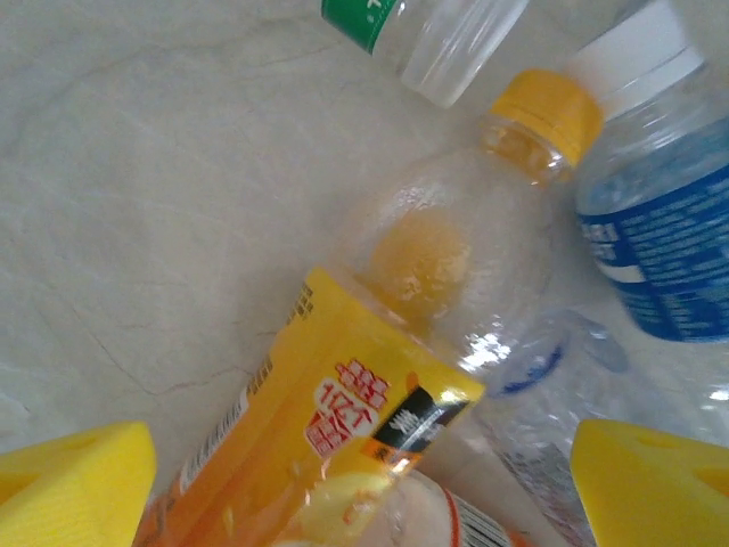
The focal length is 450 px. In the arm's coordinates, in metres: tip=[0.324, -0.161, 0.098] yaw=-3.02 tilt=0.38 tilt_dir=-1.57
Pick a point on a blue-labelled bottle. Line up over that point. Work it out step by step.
Blue-labelled bottle: at (655, 227)
Spot straight below the gripper: (357, 409)
Offset right in the image ≈ 0.081 m
Offset up in the image ≈ 0.045 m
Image right, in the arm's axes = (cos(yaw), sin(yaw)) = (cos(-3.02), sin(-3.02)) = (-0.993, -0.121)
Image up, in the arm's axes = (-sin(yaw), cos(yaw)) = (0.121, -0.993)
Move = offset right × image right + offset up × image up = 0.081 × (-0.993, -0.121) + 0.045 × (0.121, -0.993) = (-0.075, -0.054) m
Goal = tip + move = (0.324, -0.161) + (-0.075, -0.054) = (0.249, -0.215) m
Distance to move = √((-0.075)² + (-0.054)²) = 0.092 m
Already lined up (within 0.02 m)? 0.092 ≥ 0.02, so no
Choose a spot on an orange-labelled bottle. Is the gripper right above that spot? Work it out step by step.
Orange-labelled bottle: at (342, 398)
Spot straight below the gripper: (357, 409)
Offset right in the image ≈ -0.004 m
Offset up in the image ≈ 0.002 m
Image right, in the arm's axes = (cos(yaw), sin(yaw)) = (cos(-3.02), sin(-3.02)) = (-0.993, -0.121)
Image up, in the arm's axes = (-sin(yaw), cos(yaw)) = (0.121, -0.993)
Move = offset right × image right + offset up × image up = -0.004 × (-0.993, -0.121) + 0.002 × (0.121, -0.993) = (0.004, -0.002) m
Goal = tip + move = (0.324, -0.161) + (0.004, -0.002) = (0.328, -0.163) m
Distance to move = √(0.004² + (-0.002)²) = 0.004 m
Lined up (within 0.02 m)? 0.004 < 0.02, so yes
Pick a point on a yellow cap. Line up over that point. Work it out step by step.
Yellow cap: at (547, 107)
Spot straight below the gripper: (357, 409)
Offset right in the image ≈ 0.053 m
Offset up in the image ≈ 0.078 m
Image right, in the arm's axes = (cos(yaw), sin(yaw)) = (cos(-3.02), sin(-3.02)) = (-0.993, -0.121)
Image up, in the arm's axes = (-sin(yaw), cos(yaw)) = (0.121, -0.993)
Move = offset right × image right + offset up × image up = 0.053 × (-0.993, -0.121) + 0.078 × (0.121, -0.993) = (-0.043, -0.084) m
Goal = tip + move = (0.324, -0.161) + (-0.043, -0.084) = (0.281, -0.245) m
Distance to move = √((-0.043)² + (-0.084)²) = 0.094 m
Already lined up (within 0.02 m)? 0.094 ≥ 0.02, so no
